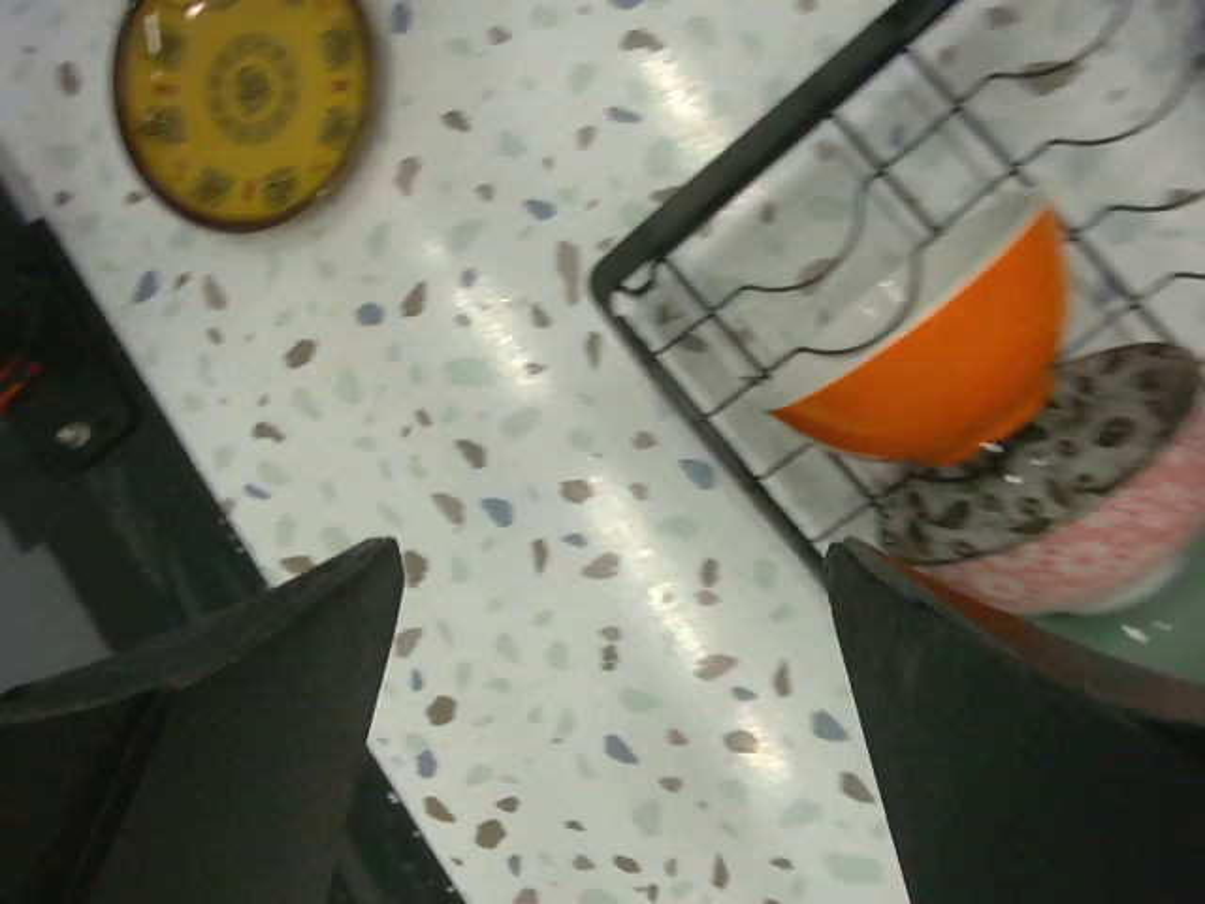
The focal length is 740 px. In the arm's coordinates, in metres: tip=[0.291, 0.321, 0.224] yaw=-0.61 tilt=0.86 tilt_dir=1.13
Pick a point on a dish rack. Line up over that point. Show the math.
Dish rack: at (961, 102)
Going straight down, the gripper lands at: (699, 487)
Offset right in the picture ≈ 0.113 m
Offset up in the picture ≈ 0.168 m
Picture right, in the arm's axes = (cos(yaw), sin(yaw)) = (cos(-0.61), sin(-0.61)) = (0.820, -0.573)
Picture up, in the arm's axes = (-sin(yaw), cos(yaw)) = (0.573, 0.820)
Move = offset right × picture right + offset up × picture up = 0.113 × (0.820, -0.573) + 0.168 × (0.573, 0.820) = (0.189, 0.073) m
Goal = tip + move = (0.291, 0.321) + (0.189, 0.073) = (0.480, 0.394) m
Distance to move = √(0.189² + 0.073²) = 0.203 m
Lined up before moving (within 0.02 m)? 0.203 ≥ 0.02, so no
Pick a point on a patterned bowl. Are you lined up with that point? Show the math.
Patterned bowl: at (1074, 516)
Going straight down, the gripper lands at: (699, 487)
Offset right in the picture ≈ 0.117 m
Offset up in the picture ≈ 0.001 m
Picture right, in the arm's axes = (cos(yaw), sin(yaw)) = (cos(-0.61), sin(-0.61)) = (0.820, -0.573)
Picture up, in the arm's axes = (-sin(yaw), cos(yaw)) = (0.573, 0.820)
Move = offset right × picture right + offset up × picture up = 0.117 × (0.820, -0.573) + 0.001 × (0.573, 0.820) = (0.097, -0.066) m
Goal = tip + move = (0.291, 0.321) + (0.097, -0.066) = (0.388, 0.255) m
Distance to move = √(0.097² + (-0.066)²) = 0.117 m
Lined up (within 0.02 m)? 0.117 ≥ 0.02, so no
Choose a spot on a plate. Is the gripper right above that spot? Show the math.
Plate: at (240, 95)
Going straight down, the gripper lands at: (699, 487)
Offset right in the picture ≈ -0.238 m
Offset up in the picture ≈ 0.203 m
Picture right, in the arm's axes = (cos(yaw), sin(yaw)) = (cos(-0.61), sin(-0.61)) = (0.820, -0.573)
Picture up, in the arm's axes = (-sin(yaw), cos(yaw)) = (0.573, 0.820)
Move = offset right × picture right + offset up × picture up = -0.238 × (0.820, -0.573) + 0.203 × (0.573, 0.820) = (-0.079, 0.303) m
Goal = tip + move = (0.291, 0.321) + (-0.079, 0.303) = (0.212, 0.624) m
Distance to move = √((-0.079)² + 0.303²) = 0.313 m
Lined up (within 0.02 m)? 0.313 ≥ 0.02, so no
